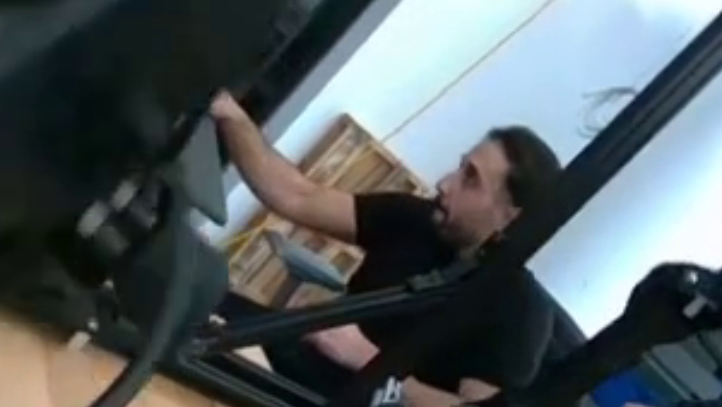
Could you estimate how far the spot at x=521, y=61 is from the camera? Around 369.7 cm
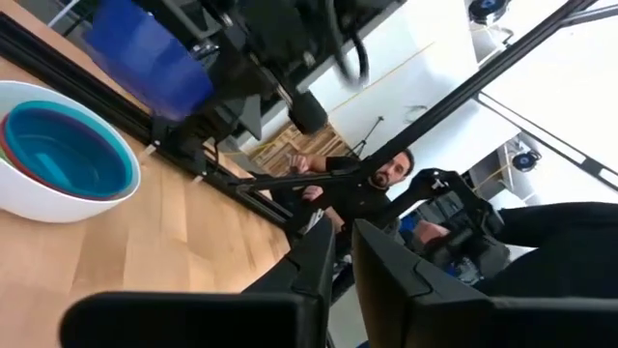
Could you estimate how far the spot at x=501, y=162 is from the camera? Around 533.0 cm
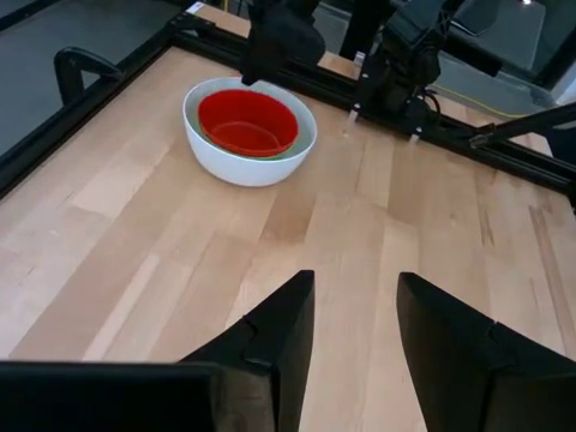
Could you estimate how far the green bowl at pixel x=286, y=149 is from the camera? Around 47.2 cm
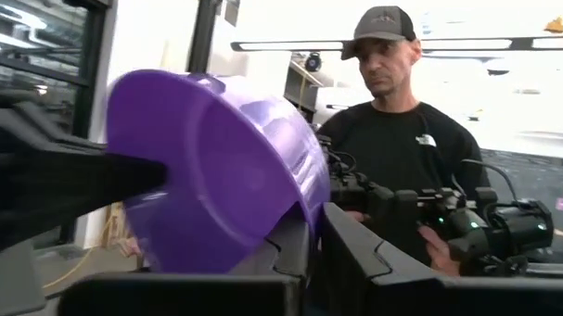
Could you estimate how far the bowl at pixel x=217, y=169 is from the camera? Around 16.6 cm
